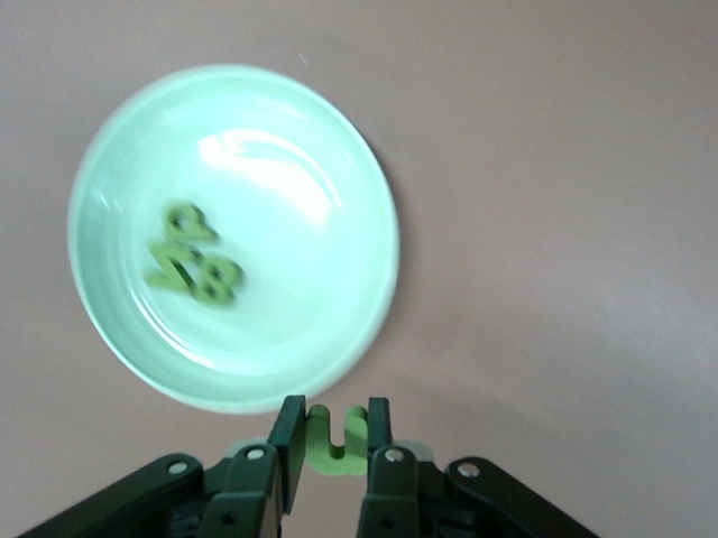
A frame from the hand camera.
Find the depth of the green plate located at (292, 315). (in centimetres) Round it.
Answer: Approximately 27 centimetres.
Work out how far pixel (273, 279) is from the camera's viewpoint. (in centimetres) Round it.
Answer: Approximately 27 centimetres.
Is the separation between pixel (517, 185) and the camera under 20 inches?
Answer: Yep.
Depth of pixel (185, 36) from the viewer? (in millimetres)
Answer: Approximately 272 millimetres.
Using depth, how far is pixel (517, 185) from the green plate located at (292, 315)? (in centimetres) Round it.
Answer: Approximately 16 centimetres.
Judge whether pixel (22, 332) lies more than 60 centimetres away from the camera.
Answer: Nope.
